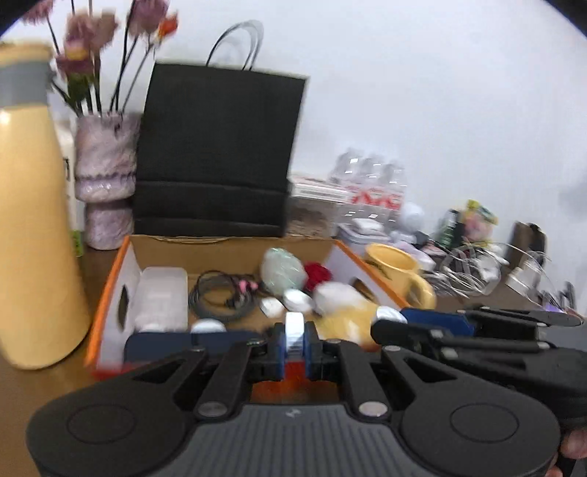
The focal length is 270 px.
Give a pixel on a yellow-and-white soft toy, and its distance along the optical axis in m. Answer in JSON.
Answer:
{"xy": [345, 312], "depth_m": 0.297}

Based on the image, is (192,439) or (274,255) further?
(274,255)

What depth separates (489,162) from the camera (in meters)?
0.67

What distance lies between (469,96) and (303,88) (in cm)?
55.0

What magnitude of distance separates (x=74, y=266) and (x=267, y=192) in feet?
1.03

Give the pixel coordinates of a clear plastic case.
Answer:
[161,297]

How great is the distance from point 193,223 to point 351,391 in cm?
41.5

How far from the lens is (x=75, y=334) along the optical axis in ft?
0.70

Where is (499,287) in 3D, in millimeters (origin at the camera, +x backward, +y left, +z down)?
(-600, -575, 66)

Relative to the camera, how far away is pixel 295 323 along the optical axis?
13.3 centimetres

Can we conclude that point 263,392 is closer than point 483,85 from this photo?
Yes

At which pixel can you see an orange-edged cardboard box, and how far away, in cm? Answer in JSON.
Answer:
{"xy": [116, 272], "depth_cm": 24.4}

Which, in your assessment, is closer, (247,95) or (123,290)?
(123,290)

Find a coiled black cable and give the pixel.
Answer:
[220, 294]

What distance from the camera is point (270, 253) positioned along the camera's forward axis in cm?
38.2

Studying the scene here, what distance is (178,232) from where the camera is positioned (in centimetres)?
42.4

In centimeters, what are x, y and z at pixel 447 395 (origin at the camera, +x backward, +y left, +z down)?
(-5.6, -3.9, 3.4)

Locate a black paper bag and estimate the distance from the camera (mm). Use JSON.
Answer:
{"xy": [220, 147], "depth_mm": 382}

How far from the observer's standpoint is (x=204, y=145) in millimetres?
373

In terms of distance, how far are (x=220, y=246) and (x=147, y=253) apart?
0.342 ft

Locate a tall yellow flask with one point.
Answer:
(33, 228)

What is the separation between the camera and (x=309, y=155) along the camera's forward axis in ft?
1.75

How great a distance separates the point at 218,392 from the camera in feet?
0.22
